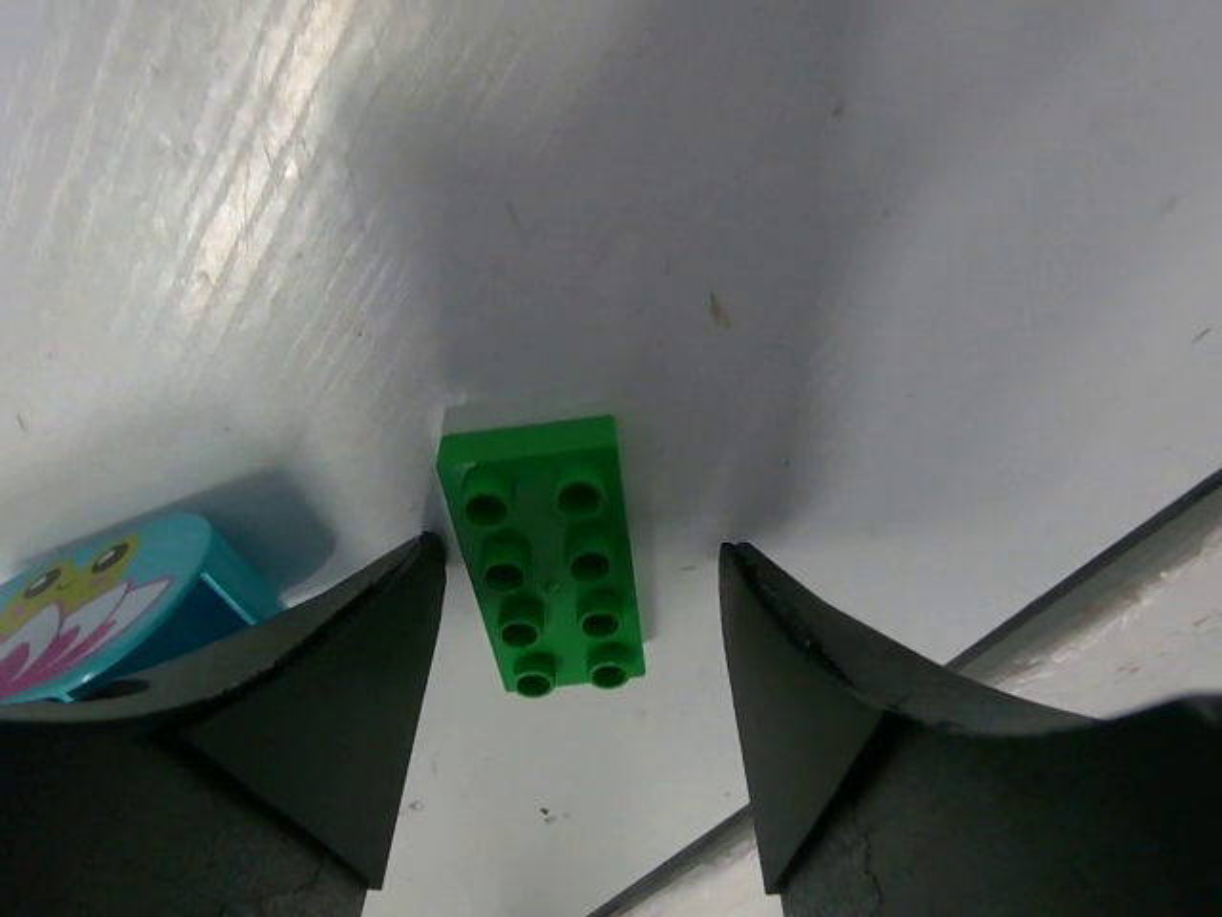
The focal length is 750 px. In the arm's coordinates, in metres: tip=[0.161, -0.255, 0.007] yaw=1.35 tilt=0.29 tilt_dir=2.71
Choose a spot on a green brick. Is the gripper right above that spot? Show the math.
Green brick: pixel (545, 554)
Where the gripper would land: (578, 551)
Gap right in the picture ≈ -0.007 m
Gap up in the picture ≈ 0.007 m
Picture right, in the arm's axes = (cos(yaw), sin(yaw)) = (cos(1.35), sin(1.35)) = (0.219, 0.976)
Picture up, in the arm's axes = (-sin(yaw), cos(yaw)) = (-0.976, 0.219)
Move = gap right × picture right + gap up × picture up = -0.007 × (0.219, 0.976) + 0.007 × (-0.976, 0.219) = (-0.008, -0.005) m
New position = tip + move = (0.161, -0.255) + (-0.008, -0.005) = (0.153, -0.260) m
Length of the move = √((-0.008)² + (-0.005)²) = 0.009 m
Lined up (within 0.02 m)? 0.009 < 0.02, so yes
